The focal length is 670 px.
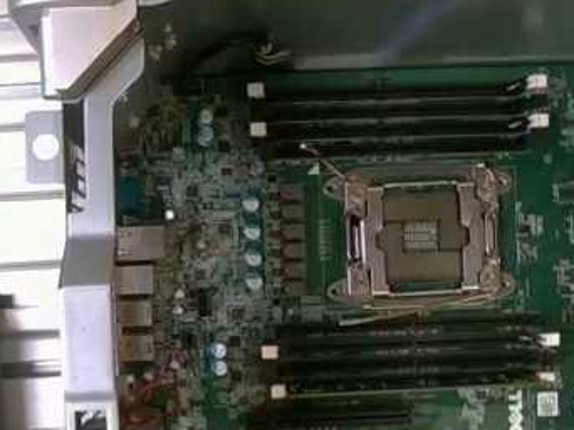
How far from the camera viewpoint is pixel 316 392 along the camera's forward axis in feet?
1.147

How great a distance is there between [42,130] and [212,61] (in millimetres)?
133

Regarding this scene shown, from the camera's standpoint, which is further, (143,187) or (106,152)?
(143,187)

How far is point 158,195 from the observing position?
35.3 centimetres

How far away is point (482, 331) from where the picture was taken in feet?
1.202

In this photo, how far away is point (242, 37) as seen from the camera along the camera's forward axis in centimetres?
31.4

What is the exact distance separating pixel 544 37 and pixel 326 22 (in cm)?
11.7

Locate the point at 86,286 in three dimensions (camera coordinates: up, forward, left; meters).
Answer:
(-0.022, 0.199, 0.062)

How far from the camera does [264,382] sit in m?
0.351

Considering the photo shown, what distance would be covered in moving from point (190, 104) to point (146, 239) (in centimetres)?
8.2

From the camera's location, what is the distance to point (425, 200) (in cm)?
37.0

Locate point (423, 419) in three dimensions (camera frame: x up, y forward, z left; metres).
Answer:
(-0.111, 0.362, -0.074)

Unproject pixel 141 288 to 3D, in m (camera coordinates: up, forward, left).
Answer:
(-0.036, 0.320, 0.072)

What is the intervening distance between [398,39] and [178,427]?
0.226 m

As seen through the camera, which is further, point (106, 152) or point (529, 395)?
point (529, 395)

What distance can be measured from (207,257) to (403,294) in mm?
106

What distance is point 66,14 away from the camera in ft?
0.689

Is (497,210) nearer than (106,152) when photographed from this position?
No

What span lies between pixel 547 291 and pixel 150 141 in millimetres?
230

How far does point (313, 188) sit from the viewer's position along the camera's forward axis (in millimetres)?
364

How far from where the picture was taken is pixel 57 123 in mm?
219
